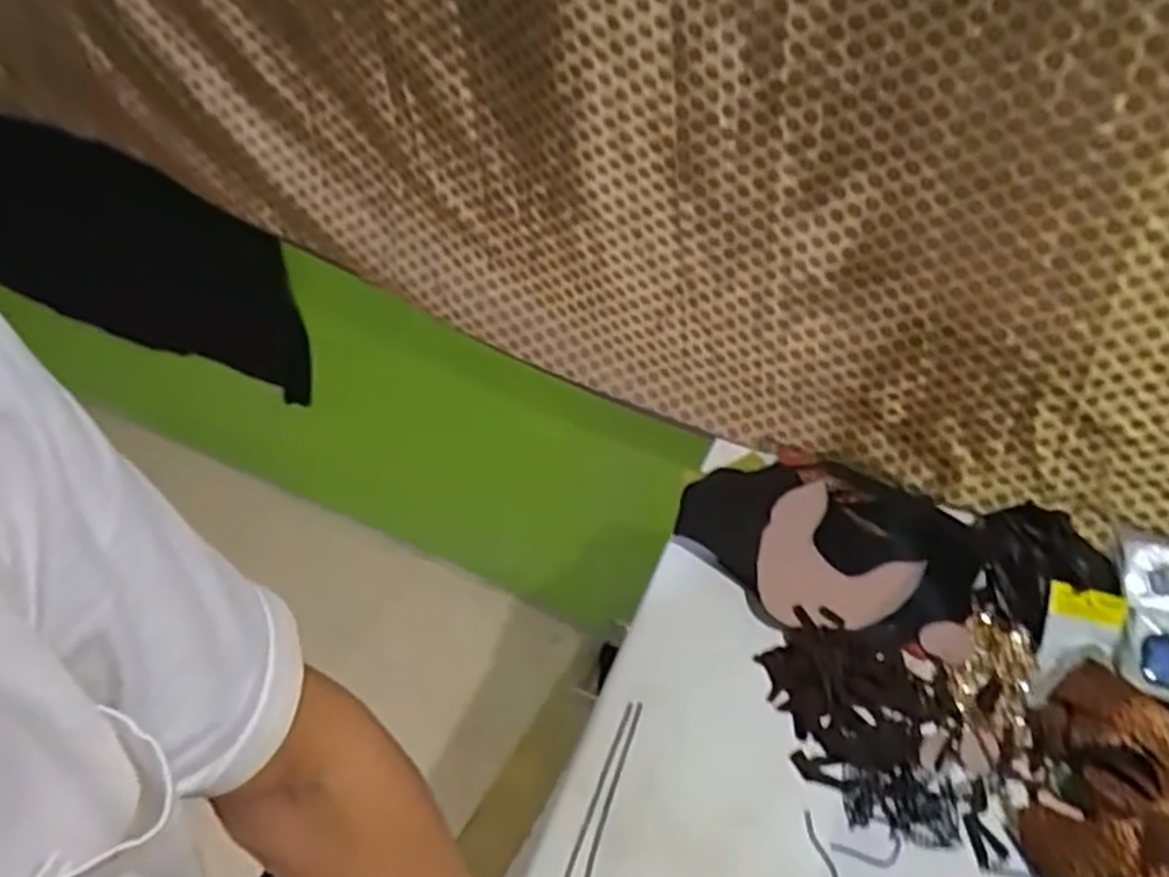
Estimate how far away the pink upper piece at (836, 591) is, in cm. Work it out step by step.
Edges: (756, 560), (925, 561)
Real span ≈ 17.9 cm
Apparent span = √((925 − 756)² + (561 − 560)²) = 169 px
Focal length ≈ 790 px
Depth = focal length × real span / apparent span = 790 × 17.9 / 169 = 83.7 cm
